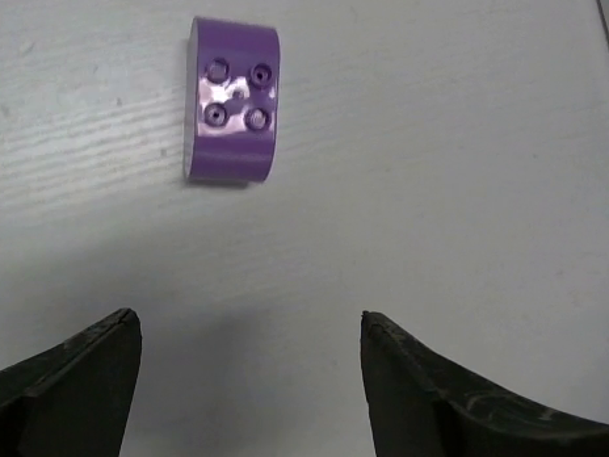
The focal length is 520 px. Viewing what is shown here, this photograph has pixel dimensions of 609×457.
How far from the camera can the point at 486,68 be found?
27.4 cm

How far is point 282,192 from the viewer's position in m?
0.24

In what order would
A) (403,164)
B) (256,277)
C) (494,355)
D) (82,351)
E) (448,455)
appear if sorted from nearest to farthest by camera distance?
(448,455)
(82,351)
(256,277)
(403,164)
(494,355)

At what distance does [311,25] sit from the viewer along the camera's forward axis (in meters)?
0.24

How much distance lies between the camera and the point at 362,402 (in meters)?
0.26

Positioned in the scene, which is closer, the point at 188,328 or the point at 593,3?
the point at 188,328

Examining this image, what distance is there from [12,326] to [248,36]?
154mm

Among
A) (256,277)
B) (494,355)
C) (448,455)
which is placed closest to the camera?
(448,455)

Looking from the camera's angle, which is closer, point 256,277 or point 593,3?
point 256,277

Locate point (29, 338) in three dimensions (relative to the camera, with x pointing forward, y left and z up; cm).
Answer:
(21.1, 11.8, -4.7)

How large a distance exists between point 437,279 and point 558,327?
0.284 feet

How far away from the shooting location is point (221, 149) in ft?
0.64

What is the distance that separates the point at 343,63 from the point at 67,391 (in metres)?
0.20

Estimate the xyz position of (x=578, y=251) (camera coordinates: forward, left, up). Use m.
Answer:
(0.302, -0.155, -0.013)

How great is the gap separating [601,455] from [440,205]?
233mm

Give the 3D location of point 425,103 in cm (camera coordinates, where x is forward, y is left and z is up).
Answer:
(26.4, -6.0, 6.2)

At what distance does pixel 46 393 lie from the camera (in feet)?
0.28

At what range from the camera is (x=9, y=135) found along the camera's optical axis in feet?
0.67

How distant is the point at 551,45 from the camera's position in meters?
0.29

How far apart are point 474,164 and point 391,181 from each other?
4.8 cm

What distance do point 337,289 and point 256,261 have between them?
0.144 ft

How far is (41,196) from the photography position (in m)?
0.21

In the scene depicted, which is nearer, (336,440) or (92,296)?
(92,296)
